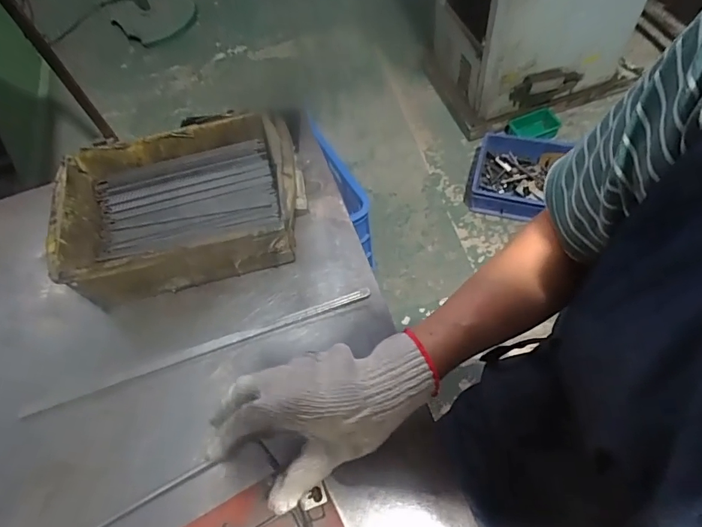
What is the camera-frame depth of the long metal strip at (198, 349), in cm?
46.1
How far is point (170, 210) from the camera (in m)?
0.48
